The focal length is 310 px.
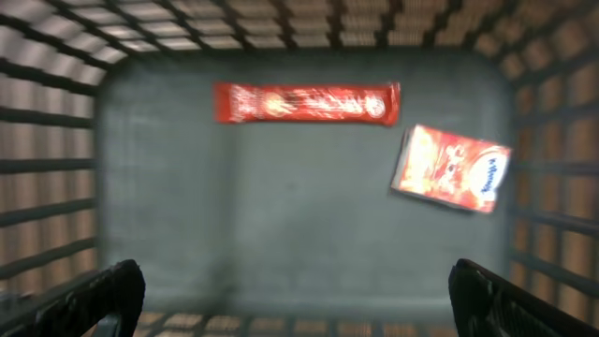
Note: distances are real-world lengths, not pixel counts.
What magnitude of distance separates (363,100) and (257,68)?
9.6 cm

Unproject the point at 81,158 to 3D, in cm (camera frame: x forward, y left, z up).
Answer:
(26.5, 19.2, 0.9)

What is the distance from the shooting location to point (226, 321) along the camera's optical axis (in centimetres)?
26.6

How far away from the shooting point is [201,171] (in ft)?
0.897

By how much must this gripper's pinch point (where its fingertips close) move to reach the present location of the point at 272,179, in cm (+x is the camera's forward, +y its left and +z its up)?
(17.4, 2.3, 2.5)

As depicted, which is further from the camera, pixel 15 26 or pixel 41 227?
pixel 41 227

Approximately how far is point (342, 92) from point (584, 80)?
0.154 meters

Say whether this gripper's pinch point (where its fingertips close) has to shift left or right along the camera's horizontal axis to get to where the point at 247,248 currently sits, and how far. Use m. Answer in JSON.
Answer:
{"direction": "left", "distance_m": 0.046}

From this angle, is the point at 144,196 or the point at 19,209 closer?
the point at 19,209

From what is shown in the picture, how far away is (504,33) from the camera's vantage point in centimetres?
21.2

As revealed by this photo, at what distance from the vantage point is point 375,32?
0.746 ft

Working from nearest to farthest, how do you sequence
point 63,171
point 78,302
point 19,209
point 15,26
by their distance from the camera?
point 78,302 < point 15,26 < point 19,209 < point 63,171

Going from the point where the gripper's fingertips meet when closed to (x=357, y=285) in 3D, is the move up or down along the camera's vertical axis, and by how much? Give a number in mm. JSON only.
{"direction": "down", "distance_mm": 69}

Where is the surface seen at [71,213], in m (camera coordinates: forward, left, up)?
(0.257, 0.196, -0.038)

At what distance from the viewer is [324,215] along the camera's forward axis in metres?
0.267

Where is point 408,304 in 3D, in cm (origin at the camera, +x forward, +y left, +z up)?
(26.4, -9.5, -11.8)

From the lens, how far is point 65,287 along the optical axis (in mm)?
250

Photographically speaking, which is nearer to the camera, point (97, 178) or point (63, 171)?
point (63, 171)

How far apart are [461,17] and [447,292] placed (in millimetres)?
218

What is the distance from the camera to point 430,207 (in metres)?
0.261

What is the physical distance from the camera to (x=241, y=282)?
0.274 metres

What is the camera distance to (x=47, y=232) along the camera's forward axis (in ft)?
0.780

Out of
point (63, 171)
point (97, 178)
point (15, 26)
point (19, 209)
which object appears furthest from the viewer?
point (97, 178)

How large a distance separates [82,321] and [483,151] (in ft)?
0.867

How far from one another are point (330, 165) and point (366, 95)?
0.215 feet

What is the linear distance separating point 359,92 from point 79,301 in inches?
9.12

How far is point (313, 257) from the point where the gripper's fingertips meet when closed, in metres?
0.180
